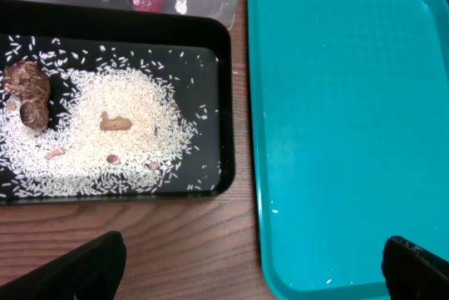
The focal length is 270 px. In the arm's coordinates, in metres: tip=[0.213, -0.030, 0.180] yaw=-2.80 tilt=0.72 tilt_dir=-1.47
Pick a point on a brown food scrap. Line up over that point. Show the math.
Brown food scrap: at (26, 82)
Going straight down, the gripper lands at: (215, 227)
Offset right in the picture ≈ -0.178 m
Offset up in the picture ≈ 0.127 m
Picture right, in the arm's axes = (cos(yaw), sin(yaw)) = (cos(-2.80), sin(-2.80)) = (-0.942, -0.335)
Picture up, in the arm's axes = (-sin(yaw), cos(yaw)) = (0.335, -0.942)
Move = offset right × picture right + offset up × picture up = -0.178 × (-0.942, -0.335) + 0.127 × (0.335, -0.942) = (0.210, -0.060) m
Goal = tip + move = (0.213, -0.030) + (0.210, -0.060) = (0.423, -0.090) m
Length of the move = √(0.210² + (-0.060)²) = 0.218 m
Already lined up (within 0.02 m)? 0.218 ≥ 0.02, so no
